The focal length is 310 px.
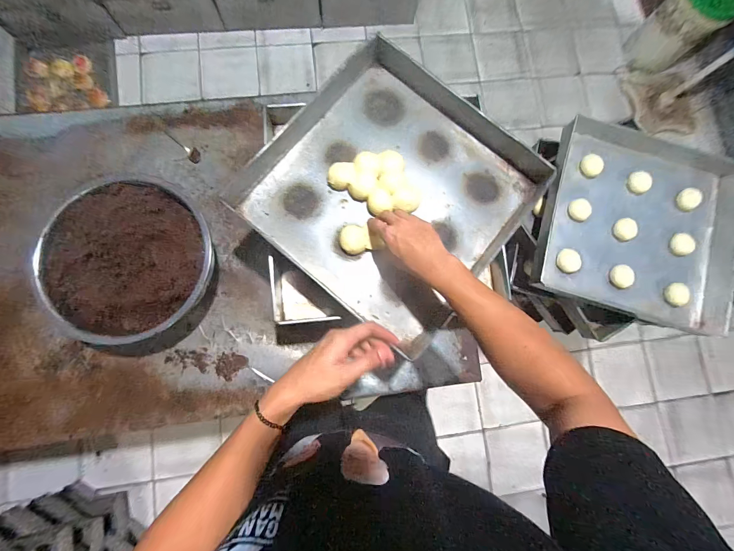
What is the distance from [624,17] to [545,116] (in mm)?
824

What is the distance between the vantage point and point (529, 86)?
1849 mm

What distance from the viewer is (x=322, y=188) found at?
619 millimetres

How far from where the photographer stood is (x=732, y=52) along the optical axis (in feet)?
4.892

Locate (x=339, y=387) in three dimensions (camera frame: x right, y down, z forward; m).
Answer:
(-0.034, 0.138, 0.379)

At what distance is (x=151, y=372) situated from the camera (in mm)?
721

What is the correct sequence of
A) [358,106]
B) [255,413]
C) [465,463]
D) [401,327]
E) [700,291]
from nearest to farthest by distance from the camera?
[255,413]
[401,327]
[358,106]
[700,291]
[465,463]

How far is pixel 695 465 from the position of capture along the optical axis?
1.425 meters

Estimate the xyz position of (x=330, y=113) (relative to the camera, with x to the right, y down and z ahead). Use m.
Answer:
(-0.074, -0.331, 0.631)

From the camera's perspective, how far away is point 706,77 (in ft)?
5.247

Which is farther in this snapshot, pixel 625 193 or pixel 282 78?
pixel 282 78

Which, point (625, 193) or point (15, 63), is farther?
point (15, 63)

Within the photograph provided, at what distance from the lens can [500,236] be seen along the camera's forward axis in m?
0.610

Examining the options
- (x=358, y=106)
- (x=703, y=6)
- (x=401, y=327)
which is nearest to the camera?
(x=401, y=327)

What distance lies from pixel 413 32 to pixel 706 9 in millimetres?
1463

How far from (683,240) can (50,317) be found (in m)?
1.506

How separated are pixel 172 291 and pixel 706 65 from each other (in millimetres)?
2599

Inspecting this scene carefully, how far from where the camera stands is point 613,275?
78.0 centimetres

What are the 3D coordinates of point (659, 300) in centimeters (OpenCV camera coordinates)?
(74.4, 6.2, 78.3)

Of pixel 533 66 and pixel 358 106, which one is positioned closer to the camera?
pixel 358 106

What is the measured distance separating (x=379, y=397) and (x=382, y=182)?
496 millimetres

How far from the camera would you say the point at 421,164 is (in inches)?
24.97

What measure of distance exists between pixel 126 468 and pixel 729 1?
3.552 meters
